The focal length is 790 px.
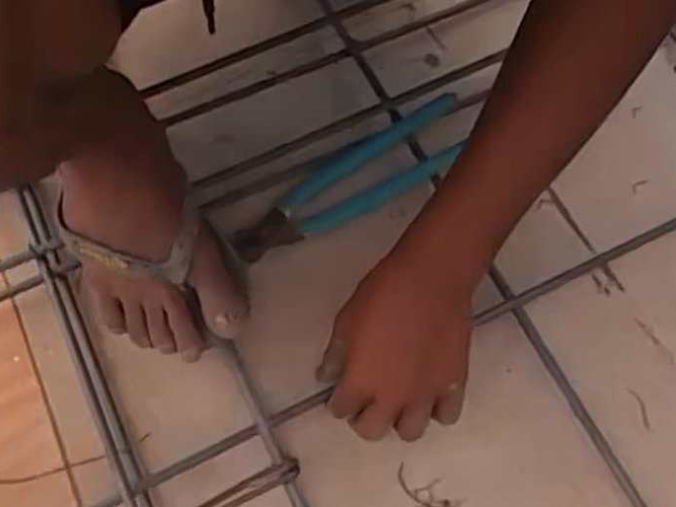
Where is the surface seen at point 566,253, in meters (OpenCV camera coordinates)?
(0.188, 0.000, 0.651)

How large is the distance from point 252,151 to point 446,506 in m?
0.343

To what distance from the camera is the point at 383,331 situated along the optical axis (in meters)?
0.501

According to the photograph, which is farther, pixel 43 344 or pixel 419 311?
pixel 43 344

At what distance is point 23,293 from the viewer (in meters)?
0.635

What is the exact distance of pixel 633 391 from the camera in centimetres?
60.1

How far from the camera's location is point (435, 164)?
0.658 meters

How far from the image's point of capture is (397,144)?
2.184ft

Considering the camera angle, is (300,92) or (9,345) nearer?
(9,345)

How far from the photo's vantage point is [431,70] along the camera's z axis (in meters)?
0.723

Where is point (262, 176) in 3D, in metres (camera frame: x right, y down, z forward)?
(-0.063, -0.065, 0.661)

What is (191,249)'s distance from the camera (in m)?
0.546

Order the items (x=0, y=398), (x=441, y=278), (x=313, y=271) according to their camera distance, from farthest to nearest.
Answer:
(x=313, y=271)
(x=0, y=398)
(x=441, y=278)

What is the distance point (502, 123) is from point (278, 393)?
30.8 centimetres

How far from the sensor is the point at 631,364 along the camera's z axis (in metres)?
0.610

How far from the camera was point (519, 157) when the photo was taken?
0.460 meters

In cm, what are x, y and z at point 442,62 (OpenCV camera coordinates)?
(9.8, -17.9, 73.8)

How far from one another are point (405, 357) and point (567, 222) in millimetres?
238

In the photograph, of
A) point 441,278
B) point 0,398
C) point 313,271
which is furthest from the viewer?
point 313,271

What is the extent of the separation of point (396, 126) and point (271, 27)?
0.518 ft

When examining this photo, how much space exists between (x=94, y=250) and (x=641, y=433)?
0.419 m
